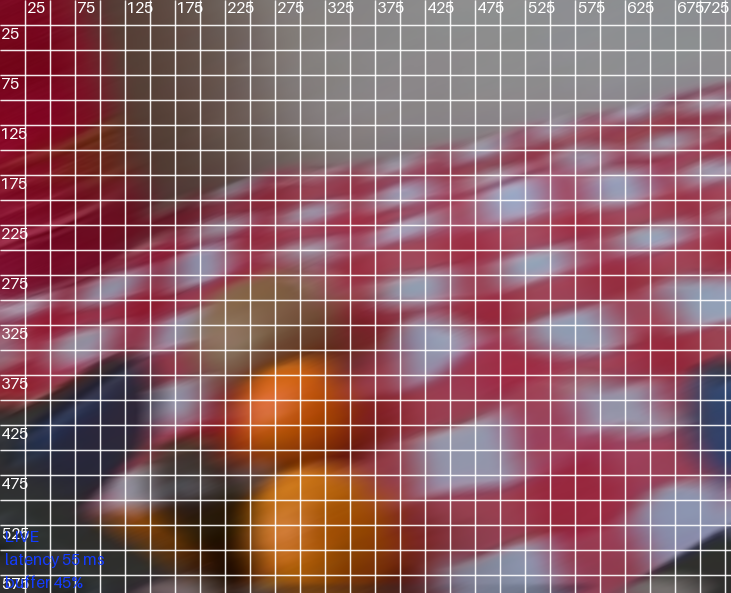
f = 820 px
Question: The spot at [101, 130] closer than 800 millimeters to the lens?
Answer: Yep

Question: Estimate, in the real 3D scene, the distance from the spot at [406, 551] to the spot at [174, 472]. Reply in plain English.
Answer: That's roughly 67 millimeters.

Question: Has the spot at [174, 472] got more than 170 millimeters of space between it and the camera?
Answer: Yep

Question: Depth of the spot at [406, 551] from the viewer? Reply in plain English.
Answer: It's about 226 millimeters away.

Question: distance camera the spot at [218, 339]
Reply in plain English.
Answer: Depth: 298 millimeters.

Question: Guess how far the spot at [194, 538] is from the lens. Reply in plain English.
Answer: Around 213 millimeters.

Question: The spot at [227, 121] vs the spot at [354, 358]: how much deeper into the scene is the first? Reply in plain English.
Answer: That's about 237 millimeters.

